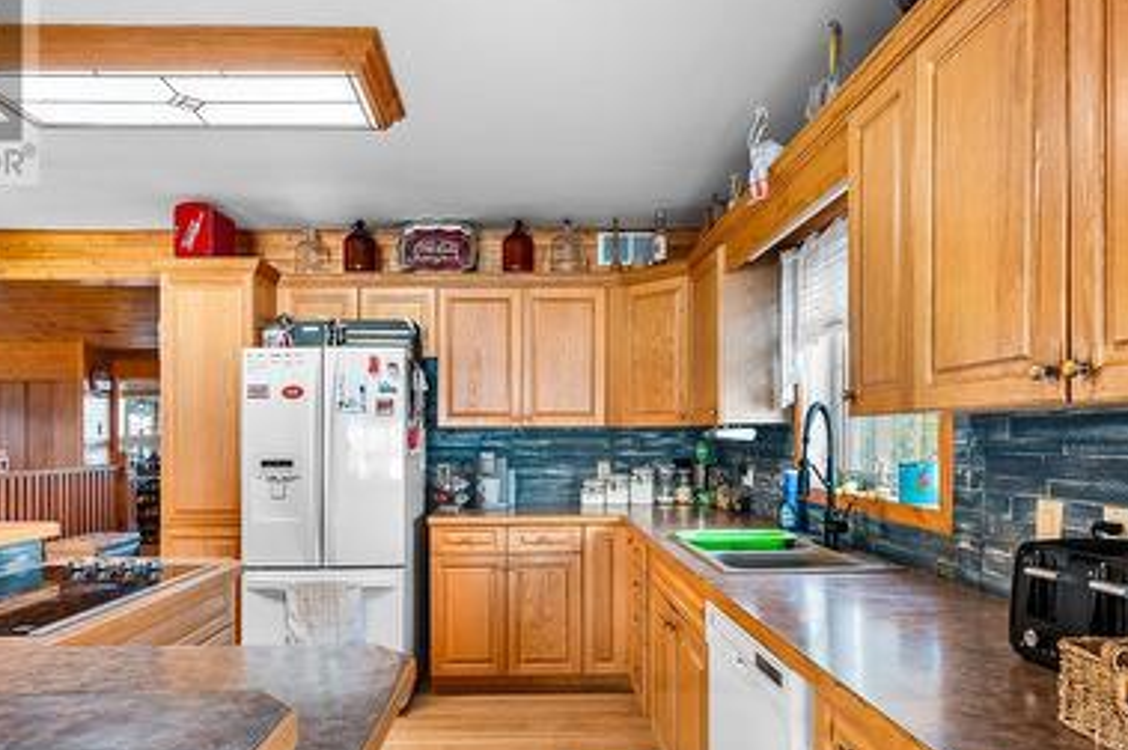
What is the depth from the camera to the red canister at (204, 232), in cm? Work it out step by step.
Edge pixels: (172, 229), (236, 229)
Physical span across the view ≈ 32.6 cm
Span in the image = 236 − 172 = 64 px
Focal length ≈ 880 px
Depth = focal length × physical span ÷ span in the image = 880 × 32.6 ÷ 64 = 448.2 cm
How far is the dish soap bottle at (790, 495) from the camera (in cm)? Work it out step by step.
Edge pixels: (791, 467), (789, 530)
Physical span across the view ≈ 25.2 cm
Span in the image = √((791 − 789)² + (530 − 467)²) = 63 px
Depth = focal length × physical span ÷ span in the image = 880 × 25.2 ÷ 63 = 352.0 cm
